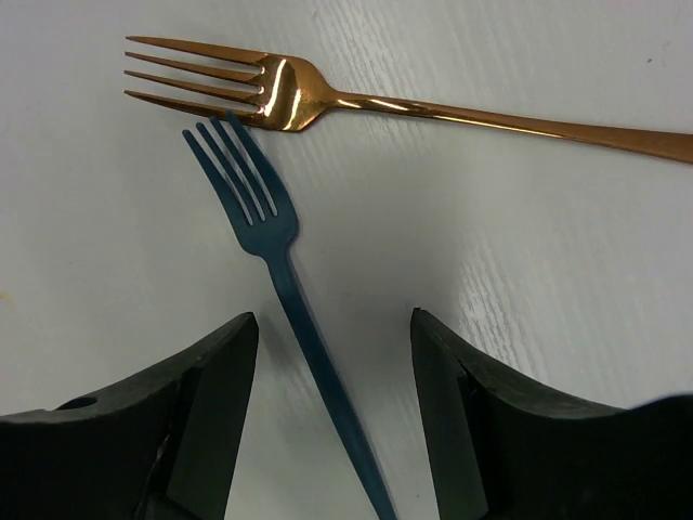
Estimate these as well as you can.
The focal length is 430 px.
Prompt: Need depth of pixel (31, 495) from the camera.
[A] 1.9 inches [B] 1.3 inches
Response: [A]

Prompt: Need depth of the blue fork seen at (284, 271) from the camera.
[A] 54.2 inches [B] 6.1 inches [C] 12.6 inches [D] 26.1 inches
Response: [B]

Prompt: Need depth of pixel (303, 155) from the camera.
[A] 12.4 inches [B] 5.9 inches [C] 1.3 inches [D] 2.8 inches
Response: [B]

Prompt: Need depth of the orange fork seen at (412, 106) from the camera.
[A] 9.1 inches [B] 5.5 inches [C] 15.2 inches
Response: [B]

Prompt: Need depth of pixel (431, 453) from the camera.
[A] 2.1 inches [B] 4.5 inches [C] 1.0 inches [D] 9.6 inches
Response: [B]

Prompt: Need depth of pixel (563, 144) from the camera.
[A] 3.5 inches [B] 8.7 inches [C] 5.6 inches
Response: [C]

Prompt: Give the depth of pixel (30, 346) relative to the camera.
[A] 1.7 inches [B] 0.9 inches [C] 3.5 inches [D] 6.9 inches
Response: [D]

